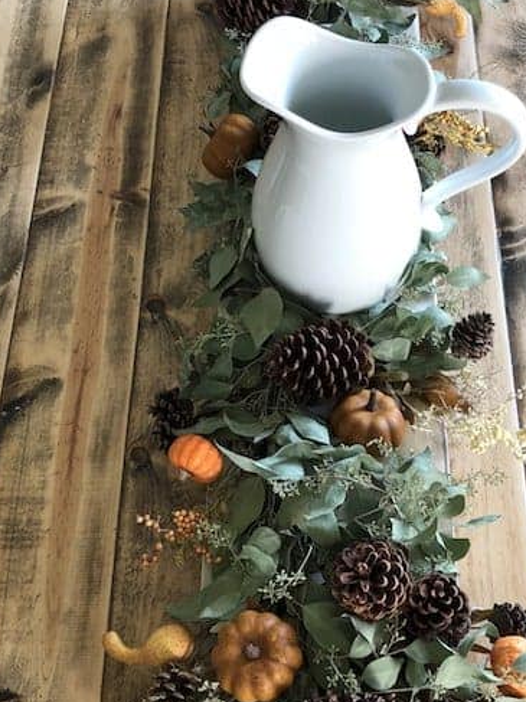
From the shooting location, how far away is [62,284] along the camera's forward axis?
3.34 feet

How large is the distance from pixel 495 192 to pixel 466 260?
0.34 ft

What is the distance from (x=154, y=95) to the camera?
1150 mm

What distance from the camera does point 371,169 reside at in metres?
0.74

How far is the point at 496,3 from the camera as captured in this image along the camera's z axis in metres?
1.20

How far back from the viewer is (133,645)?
2.68 feet

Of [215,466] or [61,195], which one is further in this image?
[61,195]

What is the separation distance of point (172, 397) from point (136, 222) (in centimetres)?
26

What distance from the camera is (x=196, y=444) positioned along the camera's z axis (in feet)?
2.67

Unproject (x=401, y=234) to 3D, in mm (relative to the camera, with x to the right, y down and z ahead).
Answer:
(115, -97, 806)

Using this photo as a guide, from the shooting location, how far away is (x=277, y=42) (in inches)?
28.9

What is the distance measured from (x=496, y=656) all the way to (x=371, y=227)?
0.35 m

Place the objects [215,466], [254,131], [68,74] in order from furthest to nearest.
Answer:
[68,74], [254,131], [215,466]

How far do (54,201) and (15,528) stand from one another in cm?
37

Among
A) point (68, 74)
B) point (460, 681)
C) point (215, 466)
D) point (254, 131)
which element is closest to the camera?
point (460, 681)

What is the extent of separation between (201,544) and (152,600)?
7 centimetres

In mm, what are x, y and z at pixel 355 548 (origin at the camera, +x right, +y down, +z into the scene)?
(67, 144, 702)

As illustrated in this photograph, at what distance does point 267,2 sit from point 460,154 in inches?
10.6

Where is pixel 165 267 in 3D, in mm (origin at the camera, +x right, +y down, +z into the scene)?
(-102, -87, 1027)

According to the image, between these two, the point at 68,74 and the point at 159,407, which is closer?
the point at 159,407

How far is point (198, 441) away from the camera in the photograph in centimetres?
82

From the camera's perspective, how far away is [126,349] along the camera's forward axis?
3.20ft
